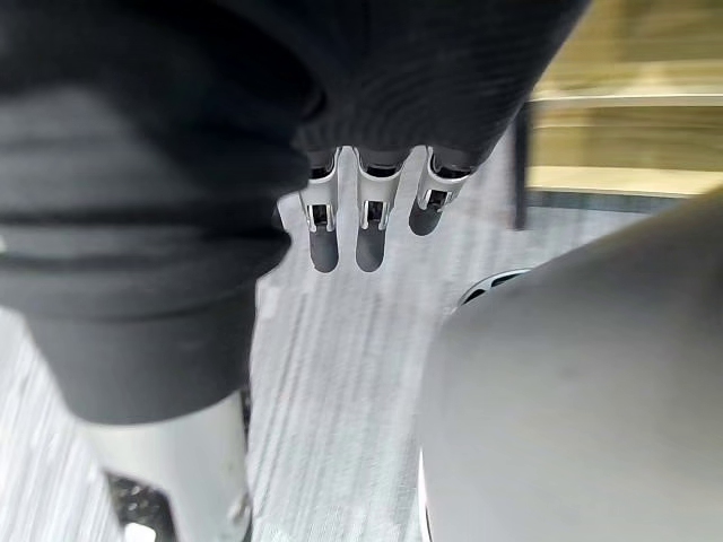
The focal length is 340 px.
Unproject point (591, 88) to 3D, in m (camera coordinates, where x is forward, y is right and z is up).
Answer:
(0.291, 0.207, 0.169)

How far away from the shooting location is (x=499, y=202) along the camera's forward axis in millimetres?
579

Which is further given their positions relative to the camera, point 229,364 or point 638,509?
point 638,509

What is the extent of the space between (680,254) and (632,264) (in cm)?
1.5

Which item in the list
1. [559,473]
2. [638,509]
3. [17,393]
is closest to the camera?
[638,509]

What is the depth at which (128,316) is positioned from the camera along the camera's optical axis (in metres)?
0.05

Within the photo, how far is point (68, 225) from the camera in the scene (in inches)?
1.57

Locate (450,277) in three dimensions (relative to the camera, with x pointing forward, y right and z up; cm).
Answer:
(59.2, 17.1, 1.1)

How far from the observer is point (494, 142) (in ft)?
0.30

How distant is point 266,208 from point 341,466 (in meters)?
0.65

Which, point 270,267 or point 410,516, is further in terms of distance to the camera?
point 410,516

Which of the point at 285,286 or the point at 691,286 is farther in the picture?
the point at 285,286

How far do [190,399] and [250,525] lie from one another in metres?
0.04

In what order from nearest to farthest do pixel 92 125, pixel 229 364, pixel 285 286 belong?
pixel 92 125 < pixel 229 364 < pixel 285 286

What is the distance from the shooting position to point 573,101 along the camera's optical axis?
297 millimetres

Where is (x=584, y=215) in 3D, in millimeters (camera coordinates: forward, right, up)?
(527, 361, 106)

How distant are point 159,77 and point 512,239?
60.1cm

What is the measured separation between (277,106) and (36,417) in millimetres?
1432

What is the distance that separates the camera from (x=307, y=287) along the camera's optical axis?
2.307 feet

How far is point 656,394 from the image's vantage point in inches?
4.40

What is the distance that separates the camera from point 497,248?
0.57 m

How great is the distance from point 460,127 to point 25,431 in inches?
59.16

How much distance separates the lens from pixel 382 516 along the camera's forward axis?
0.57 metres
